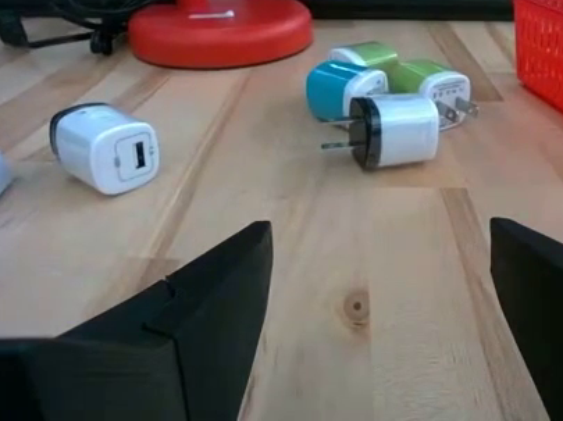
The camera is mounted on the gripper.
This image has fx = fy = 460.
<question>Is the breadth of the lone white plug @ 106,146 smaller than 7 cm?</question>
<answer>yes</answer>
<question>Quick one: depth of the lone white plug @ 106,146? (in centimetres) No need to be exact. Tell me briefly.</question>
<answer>Maybe 18 cm.</answer>
